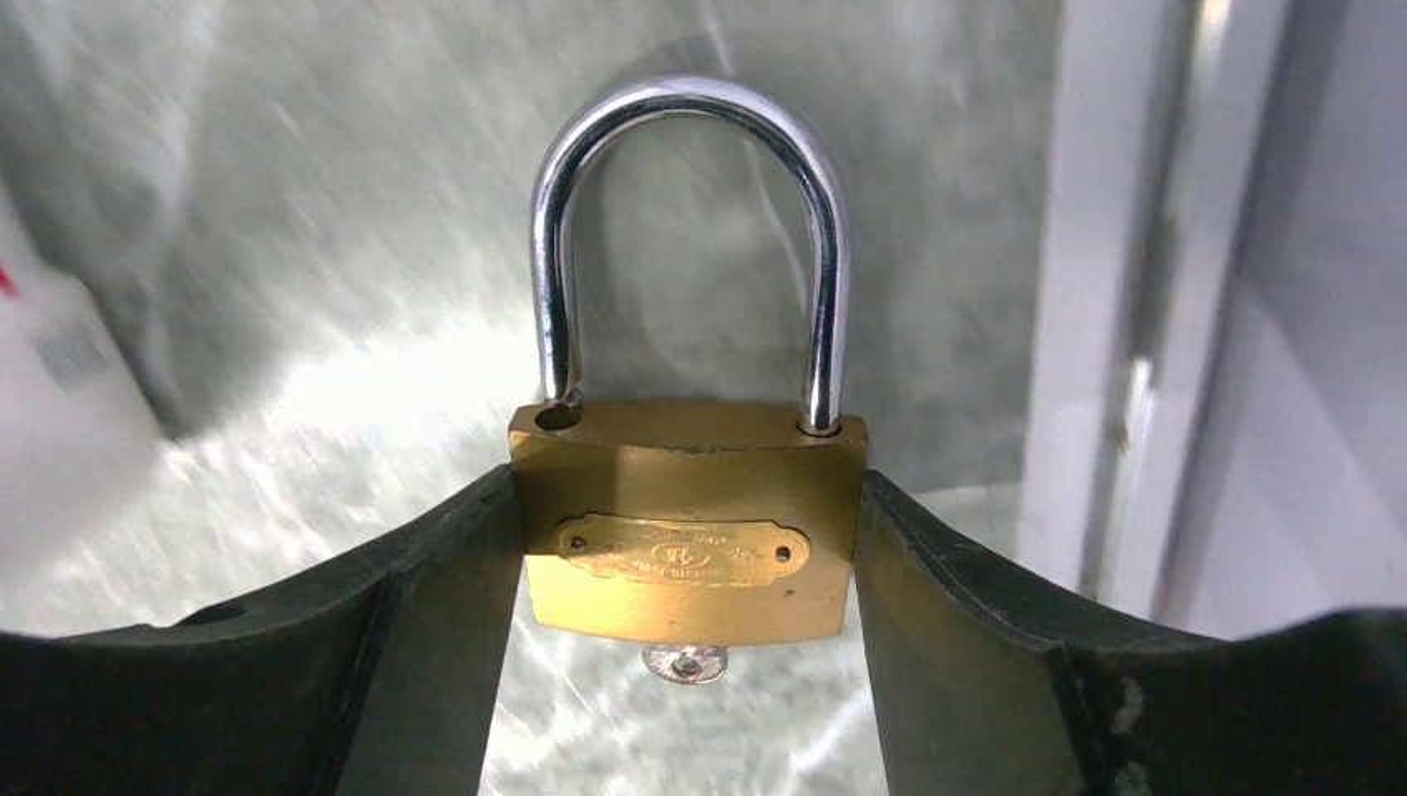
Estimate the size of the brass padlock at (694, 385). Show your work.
True size ≈ 10.7 cm
Opposite edges: (668, 642), (725, 81)
Size in the image = √((725 - 668)² + (642 - 81)²) = 564 px
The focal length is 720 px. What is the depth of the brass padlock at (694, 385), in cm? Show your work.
Depth = focal length · true size / size in the image = 720 · 10.7 / 564 = 13.7 cm
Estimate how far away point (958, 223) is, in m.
0.12
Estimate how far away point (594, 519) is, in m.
0.14
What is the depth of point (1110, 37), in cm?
11.2
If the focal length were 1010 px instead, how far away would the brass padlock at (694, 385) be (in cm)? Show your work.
Depth = focal length · true size / size in the image = 1010 · 10.7 / 564 = 19.2 cm
